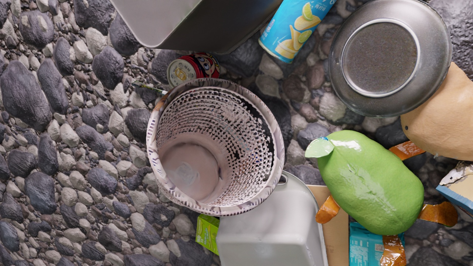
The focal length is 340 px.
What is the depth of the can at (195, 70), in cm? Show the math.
Edges: (166, 74), (219, 63)
Actual size ≈ 10.0 cm
Apparent size = sqrt((219 - 166)^2 + (74 - 63)^2) = 54 px
Distance from the camera = focal length * actual size / apparent size = 340 * 10.0 / 54 = 63.0 cm
